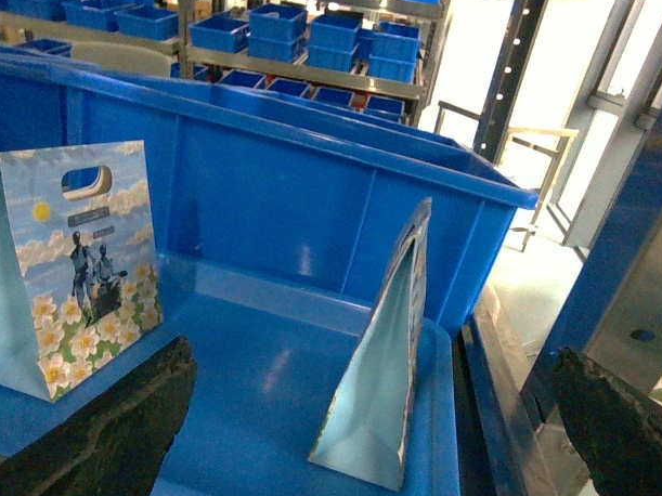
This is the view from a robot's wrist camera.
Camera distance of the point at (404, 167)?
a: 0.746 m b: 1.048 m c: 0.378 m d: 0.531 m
c
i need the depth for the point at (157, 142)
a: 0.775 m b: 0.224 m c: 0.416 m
c
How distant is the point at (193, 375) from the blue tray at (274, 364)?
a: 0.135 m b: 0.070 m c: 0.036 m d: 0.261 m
d
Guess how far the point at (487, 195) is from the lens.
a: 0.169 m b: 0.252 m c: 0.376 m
c
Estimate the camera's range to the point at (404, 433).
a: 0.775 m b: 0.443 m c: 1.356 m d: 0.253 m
d
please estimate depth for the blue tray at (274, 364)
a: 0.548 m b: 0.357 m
b
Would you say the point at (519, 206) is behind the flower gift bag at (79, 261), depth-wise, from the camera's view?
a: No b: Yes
b
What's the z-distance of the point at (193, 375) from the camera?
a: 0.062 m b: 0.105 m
b
